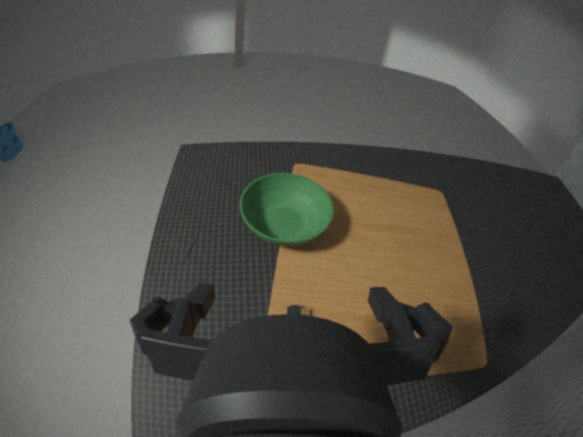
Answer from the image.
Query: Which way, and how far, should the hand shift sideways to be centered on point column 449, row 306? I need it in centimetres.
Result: Approximately 25.1 centimetres to the right.
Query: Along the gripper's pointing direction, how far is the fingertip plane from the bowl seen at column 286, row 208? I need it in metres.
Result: 0.300 metres forward.
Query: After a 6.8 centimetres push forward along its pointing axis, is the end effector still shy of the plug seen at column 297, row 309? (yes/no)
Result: yes
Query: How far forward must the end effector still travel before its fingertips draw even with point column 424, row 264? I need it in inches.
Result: About 9.4 inches along the axis.
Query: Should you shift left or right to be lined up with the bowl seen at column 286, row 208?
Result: Left, as far as I can tell.
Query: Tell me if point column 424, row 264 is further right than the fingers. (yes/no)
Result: yes
